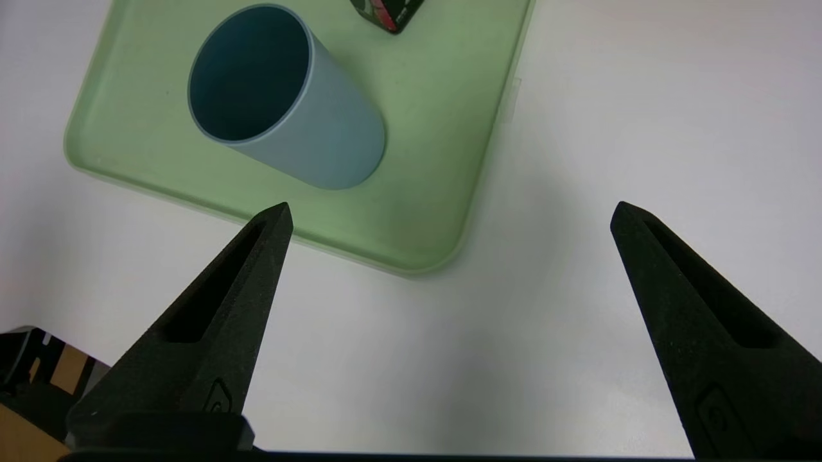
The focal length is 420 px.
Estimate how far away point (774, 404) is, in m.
0.060
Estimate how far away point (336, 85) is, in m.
0.207
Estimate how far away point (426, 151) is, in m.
0.276
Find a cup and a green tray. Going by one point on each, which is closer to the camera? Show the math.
Cup: at (300, 98), depth: about 18.2 cm
Green tray: at (429, 71), depth: about 28.4 cm
Depths: 18.2 < 28.4
Closer: cup
